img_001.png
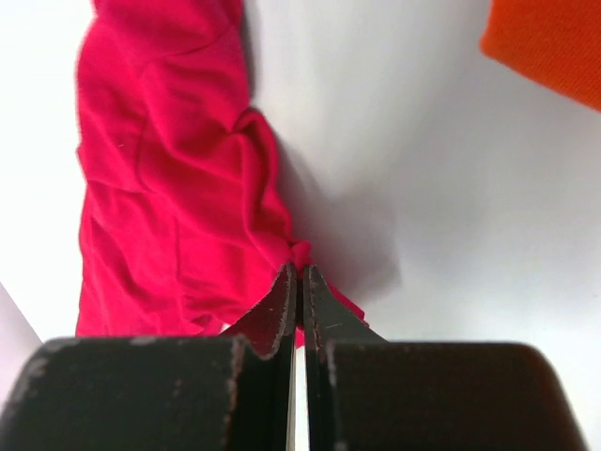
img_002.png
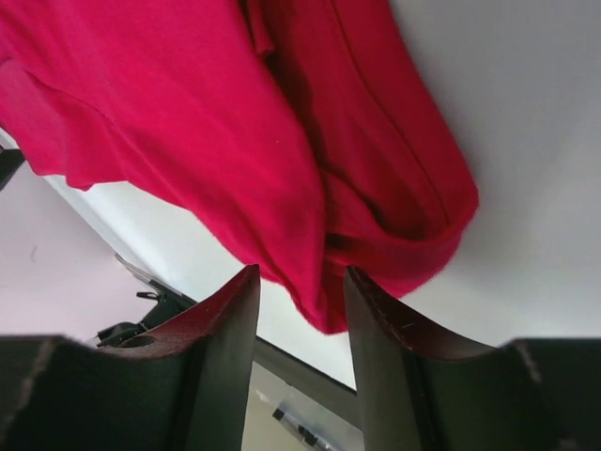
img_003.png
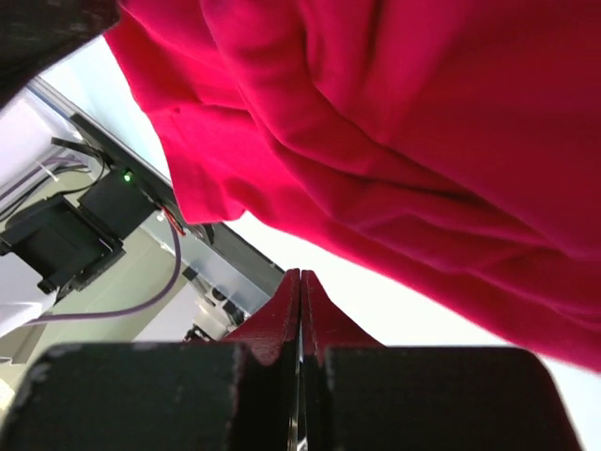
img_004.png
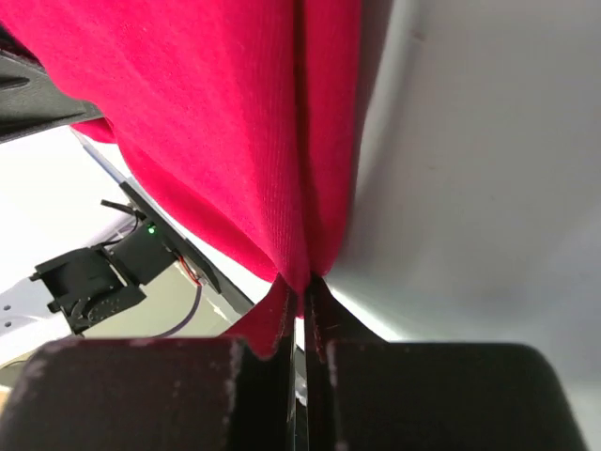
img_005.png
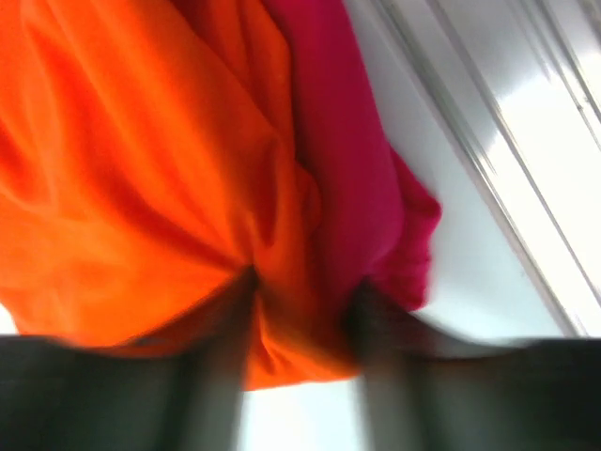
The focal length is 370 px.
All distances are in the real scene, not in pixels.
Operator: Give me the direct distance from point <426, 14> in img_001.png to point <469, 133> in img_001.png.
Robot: approx 3.8 cm
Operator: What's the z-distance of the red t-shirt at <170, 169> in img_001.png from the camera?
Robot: It's about 16.7 cm away.
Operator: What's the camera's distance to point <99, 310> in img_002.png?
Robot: Depth: 88.5 cm.
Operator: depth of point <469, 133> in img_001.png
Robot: It's roughly 11.8 cm from the lens.
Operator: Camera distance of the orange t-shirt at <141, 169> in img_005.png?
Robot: It's roughly 12.0 cm from the lens.
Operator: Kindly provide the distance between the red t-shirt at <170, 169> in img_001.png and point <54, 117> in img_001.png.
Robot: My estimate is 16.4 cm.
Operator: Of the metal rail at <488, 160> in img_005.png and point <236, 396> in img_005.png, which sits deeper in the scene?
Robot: The farther one is the metal rail at <488, 160> in img_005.png.
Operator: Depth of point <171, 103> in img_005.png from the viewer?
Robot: It's roughly 10.2 cm from the lens.
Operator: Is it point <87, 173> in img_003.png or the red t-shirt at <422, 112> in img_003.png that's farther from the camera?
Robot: Point <87, 173> in img_003.png is the more distant one.
